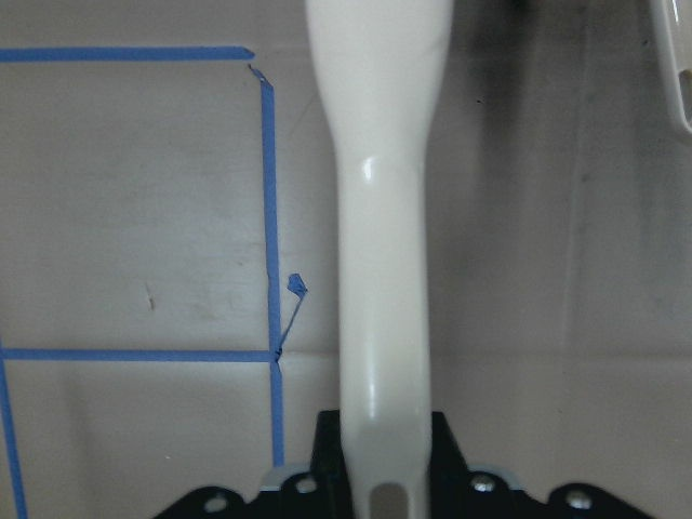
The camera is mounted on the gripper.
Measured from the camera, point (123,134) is 0.401 m away.
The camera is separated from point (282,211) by 0.409 m.
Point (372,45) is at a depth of 0.121 m.
